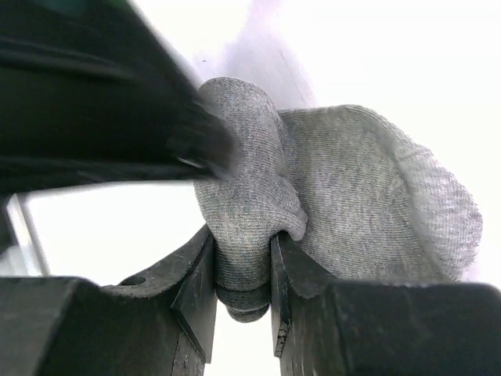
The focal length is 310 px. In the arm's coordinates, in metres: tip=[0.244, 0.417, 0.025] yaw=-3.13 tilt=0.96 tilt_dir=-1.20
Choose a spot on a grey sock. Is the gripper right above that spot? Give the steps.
Grey sock: at (333, 176)
Going straight down, the gripper lands at: (259, 221)
Gap right in the image ≈ 0.041 m
Gap up in the image ≈ 0.023 m
Image right, in the arm's axes = (cos(yaw), sin(yaw)) = (cos(-3.13), sin(-3.13)) = (-1.000, -0.012)
Image up, in the arm's axes = (-sin(yaw), cos(yaw)) = (0.012, -1.000)
Move = gap right × image right + gap up × image up = 0.041 × (-1.000, -0.012) + 0.023 × (0.012, -1.000) = (-0.041, -0.023) m
Goal = tip + move = (0.244, 0.417) + (-0.041, -0.023) = (0.203, 0.394) m
Distance to move = √((-0.041)² + (-0.023)²) = 0.047 m
Lined up (within 0.02 m)? 0.047 ≥ 0.02, so no
